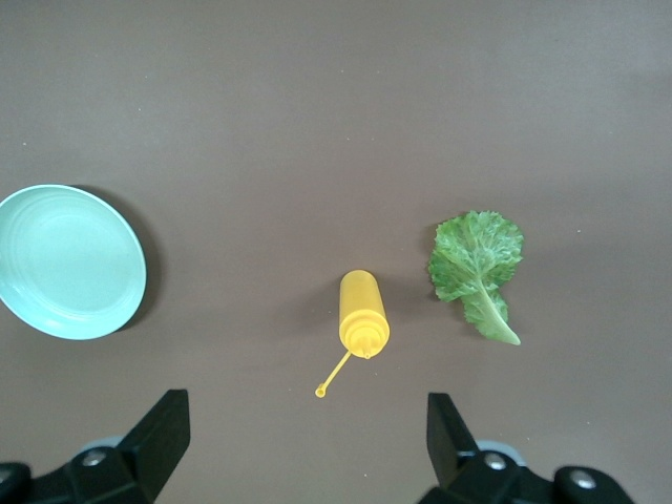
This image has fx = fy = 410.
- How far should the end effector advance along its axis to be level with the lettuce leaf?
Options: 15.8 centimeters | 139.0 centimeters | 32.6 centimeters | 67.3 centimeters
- 32.6 centimeters
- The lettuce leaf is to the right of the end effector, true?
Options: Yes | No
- Yes
